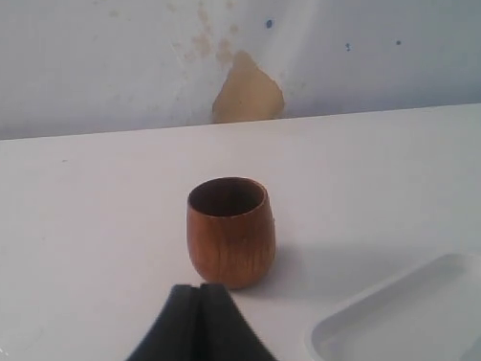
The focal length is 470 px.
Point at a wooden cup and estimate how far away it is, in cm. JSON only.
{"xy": [231, 229], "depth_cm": 36.0}
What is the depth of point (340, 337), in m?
0.34
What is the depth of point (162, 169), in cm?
64.3
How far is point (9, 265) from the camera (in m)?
0.48
